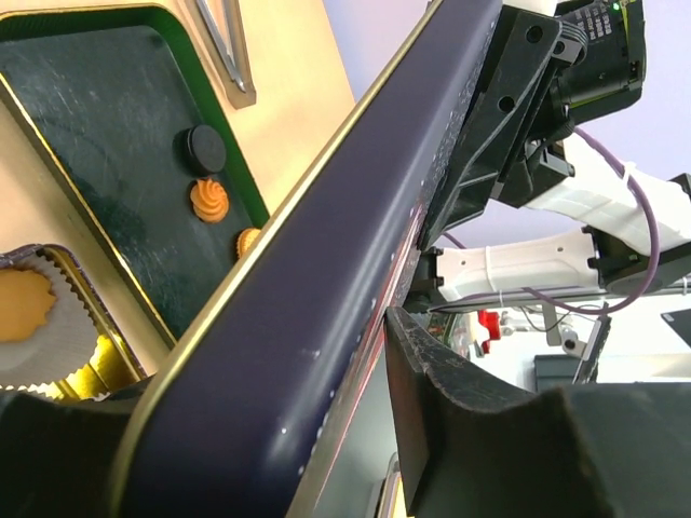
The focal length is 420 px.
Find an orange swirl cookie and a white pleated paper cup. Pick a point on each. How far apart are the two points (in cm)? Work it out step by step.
Orange swirl cookie: at (209, 196), depth: about 38.2 cm
White pleated paper cup: at (61, 345), depth: about 24.3 cm
Gap across the image: about 11.6 cm
Depth gap = 38.2 - 24.3 = 13.9 cm
Distance = sqrt(gap across the image^2 + depth gap^2) = sqrt(11.6^2 + 13.9^2) = 18.1 cm
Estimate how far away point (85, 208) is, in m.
0.27
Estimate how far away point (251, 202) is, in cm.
44.5
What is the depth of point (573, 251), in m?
0.51
